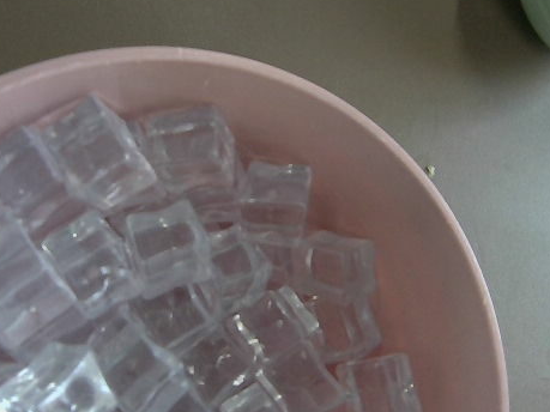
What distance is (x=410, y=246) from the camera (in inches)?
7.43

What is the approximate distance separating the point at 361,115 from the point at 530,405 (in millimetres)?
233

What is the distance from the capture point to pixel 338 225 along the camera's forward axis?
20.2 cm

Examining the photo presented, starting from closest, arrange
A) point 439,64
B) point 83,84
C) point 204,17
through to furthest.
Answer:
1. point 83,84
2. point 204,17
3. point 439,64

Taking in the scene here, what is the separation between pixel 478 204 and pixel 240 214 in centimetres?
17.0

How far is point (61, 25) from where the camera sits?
0.223 meters

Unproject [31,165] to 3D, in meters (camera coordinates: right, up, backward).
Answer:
(-0.072, 0.012, -0.160)

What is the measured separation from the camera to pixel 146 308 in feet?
0.607

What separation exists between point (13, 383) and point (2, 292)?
26 millimetres

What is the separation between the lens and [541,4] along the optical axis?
29.8 cm

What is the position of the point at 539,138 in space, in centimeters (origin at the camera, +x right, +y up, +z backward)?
(15.8, 4.1, -33.6)

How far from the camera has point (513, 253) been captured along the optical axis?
1.049 feet

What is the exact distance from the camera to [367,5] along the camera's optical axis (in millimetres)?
290

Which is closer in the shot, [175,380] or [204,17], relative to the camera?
[175,380]

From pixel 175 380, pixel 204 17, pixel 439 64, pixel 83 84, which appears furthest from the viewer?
pixel 439 64

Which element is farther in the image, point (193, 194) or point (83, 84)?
point (193, 194)

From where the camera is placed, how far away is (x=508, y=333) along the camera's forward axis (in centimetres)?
31.4

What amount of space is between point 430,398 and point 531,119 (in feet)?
0.670

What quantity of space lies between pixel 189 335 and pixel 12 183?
7.6 cm

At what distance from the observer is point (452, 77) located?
1.018 feet

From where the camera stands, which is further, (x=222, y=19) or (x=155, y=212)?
(x=222, y=19)

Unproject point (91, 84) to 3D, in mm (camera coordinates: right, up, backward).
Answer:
(-55, 36, -162)

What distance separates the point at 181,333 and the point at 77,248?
4.6 centimetres
